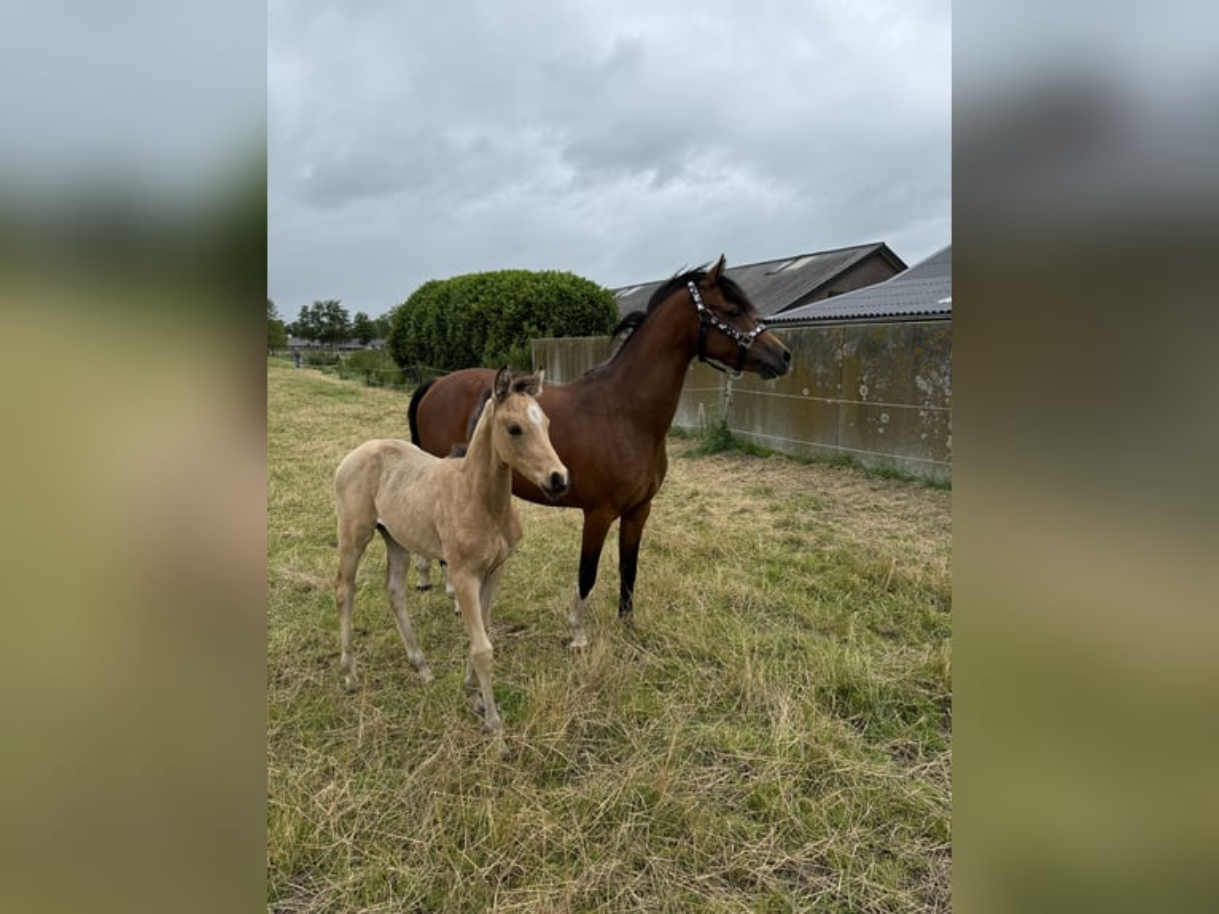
the bay horse at column 618, row 414 range from camera: 11 ft
real length of the palomino foal at column 446, row 518: 4 ft
range to the palomino foal at column 446, row 518: 9 ft
